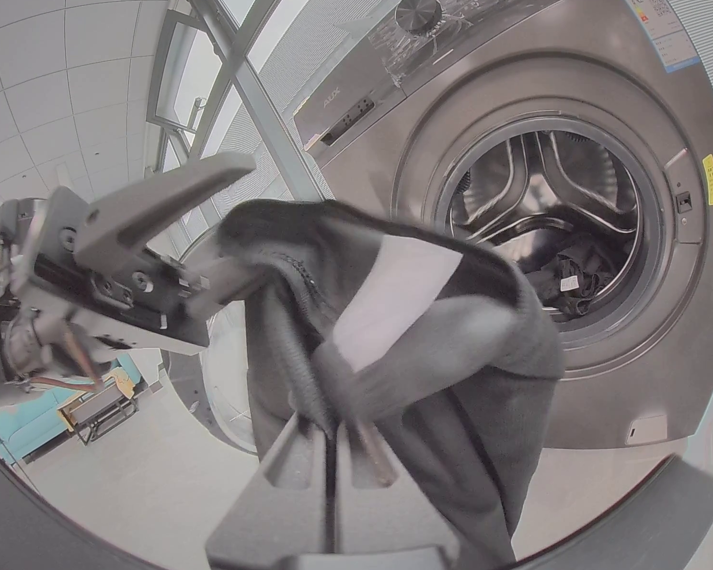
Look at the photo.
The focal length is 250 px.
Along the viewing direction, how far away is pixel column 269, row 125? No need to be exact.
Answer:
About 1.26 meters
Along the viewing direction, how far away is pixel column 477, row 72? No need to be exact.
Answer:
About 0.22 meters
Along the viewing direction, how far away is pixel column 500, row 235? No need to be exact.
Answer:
About 0.58 meters
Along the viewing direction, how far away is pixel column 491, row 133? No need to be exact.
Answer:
About 0.25 meters
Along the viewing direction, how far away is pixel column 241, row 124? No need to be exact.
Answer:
About 1.54 meters
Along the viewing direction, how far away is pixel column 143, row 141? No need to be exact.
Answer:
About 2.26 meters
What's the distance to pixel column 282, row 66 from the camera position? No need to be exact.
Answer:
About 1.13 meters
